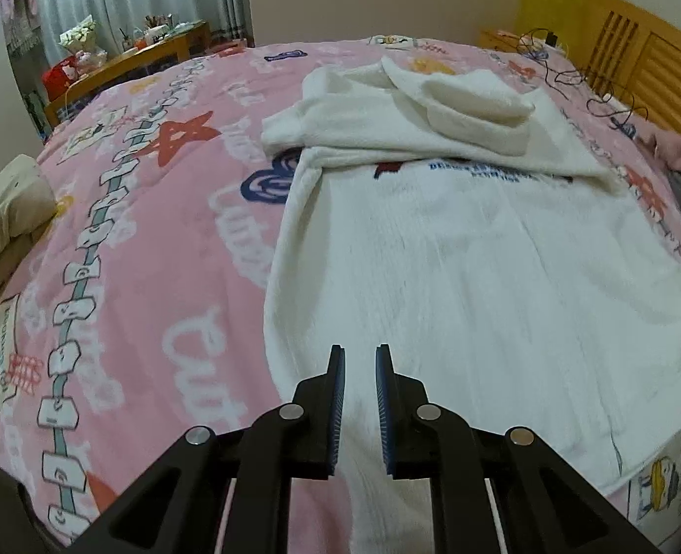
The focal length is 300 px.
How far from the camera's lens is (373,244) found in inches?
11.51

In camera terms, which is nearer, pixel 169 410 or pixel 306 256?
pixel 169 410

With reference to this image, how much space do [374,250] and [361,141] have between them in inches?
6.08

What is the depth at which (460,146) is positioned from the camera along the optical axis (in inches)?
14.04

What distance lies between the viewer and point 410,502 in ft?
0.555

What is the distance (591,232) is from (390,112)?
0.324 m

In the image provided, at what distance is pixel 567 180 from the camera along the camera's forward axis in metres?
0.363

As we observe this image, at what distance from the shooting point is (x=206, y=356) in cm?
23.5

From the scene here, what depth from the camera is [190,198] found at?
1.112 feet

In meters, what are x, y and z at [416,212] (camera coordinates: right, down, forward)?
(0.081, -0.069, 0.316)

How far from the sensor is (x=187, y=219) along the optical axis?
1.039ft

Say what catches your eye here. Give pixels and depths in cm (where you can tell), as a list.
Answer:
- cream folded cloth (3, 219)
- wooden headboard (678, 61)
- pink printed bedspread (161, 248): 28.9 cm
- desk (127, 66)

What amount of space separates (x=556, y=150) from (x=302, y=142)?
37.8cm

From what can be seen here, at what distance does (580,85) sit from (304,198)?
1.154 metres

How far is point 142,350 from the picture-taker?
0.740 ft

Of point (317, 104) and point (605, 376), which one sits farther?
point (317, 104)

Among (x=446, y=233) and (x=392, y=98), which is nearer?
(x=446, y=233)

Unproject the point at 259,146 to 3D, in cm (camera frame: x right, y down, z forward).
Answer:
(-11.9, -18.9, 40.6)
